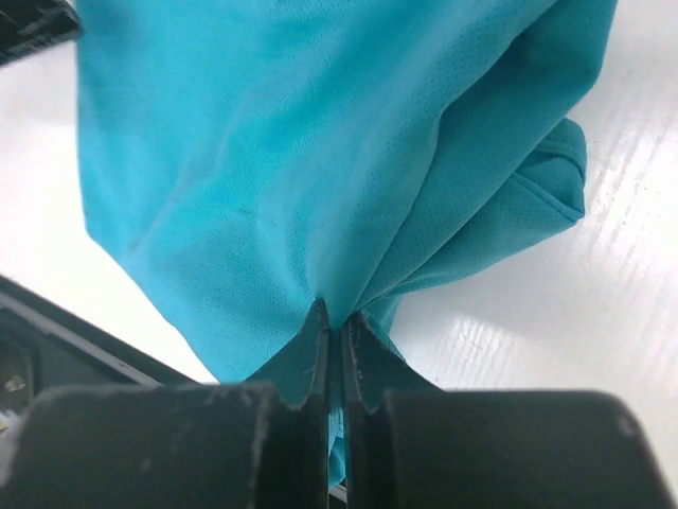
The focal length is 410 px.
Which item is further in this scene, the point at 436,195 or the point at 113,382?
the point at 113,382

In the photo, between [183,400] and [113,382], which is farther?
[113,382]

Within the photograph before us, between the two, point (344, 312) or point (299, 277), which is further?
point (299, 277)

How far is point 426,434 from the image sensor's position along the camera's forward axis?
0.031 meters

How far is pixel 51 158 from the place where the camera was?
287 millimetres

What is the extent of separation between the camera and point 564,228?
0.498 ft

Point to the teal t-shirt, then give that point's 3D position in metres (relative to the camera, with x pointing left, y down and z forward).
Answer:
[298, 137], at (0.017, -0.053, 0.180)

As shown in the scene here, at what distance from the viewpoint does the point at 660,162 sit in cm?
15.8

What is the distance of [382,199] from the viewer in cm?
12.2

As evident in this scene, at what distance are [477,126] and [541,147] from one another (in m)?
0.030

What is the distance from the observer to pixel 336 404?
0.106 m

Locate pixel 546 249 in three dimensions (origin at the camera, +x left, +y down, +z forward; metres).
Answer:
(-0.092, -0.005, 0.179)

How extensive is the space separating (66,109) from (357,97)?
0.221 meters

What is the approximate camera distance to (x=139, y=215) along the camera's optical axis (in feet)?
0.798

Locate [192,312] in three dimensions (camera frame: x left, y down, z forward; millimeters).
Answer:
(76, 28, 219)

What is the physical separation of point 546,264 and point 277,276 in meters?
0.121

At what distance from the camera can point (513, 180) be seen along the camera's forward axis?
142 millimetres

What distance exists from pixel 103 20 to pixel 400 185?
0.205 m
